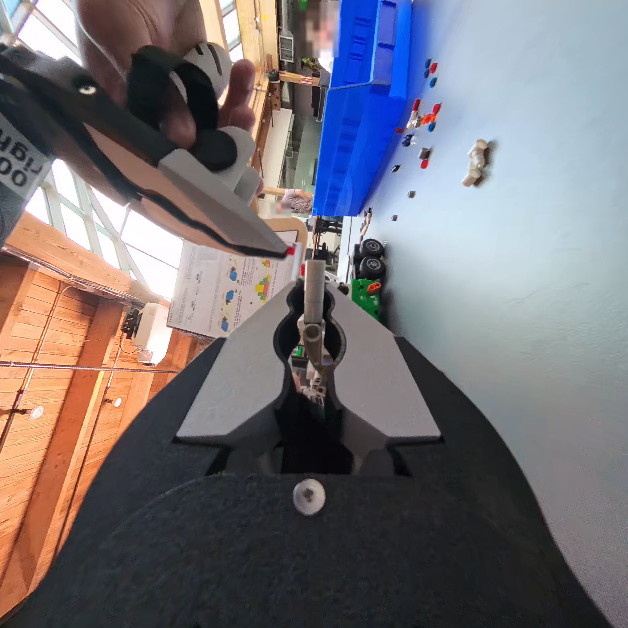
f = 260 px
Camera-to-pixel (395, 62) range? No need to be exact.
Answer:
34 cm.
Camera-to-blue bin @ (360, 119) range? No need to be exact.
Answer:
36 cm.
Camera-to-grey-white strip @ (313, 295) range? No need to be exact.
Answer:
10 cm.
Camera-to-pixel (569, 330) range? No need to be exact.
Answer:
10 cm.
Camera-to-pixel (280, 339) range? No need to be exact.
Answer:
10 cm.
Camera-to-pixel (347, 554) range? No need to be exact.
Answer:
4 cm.
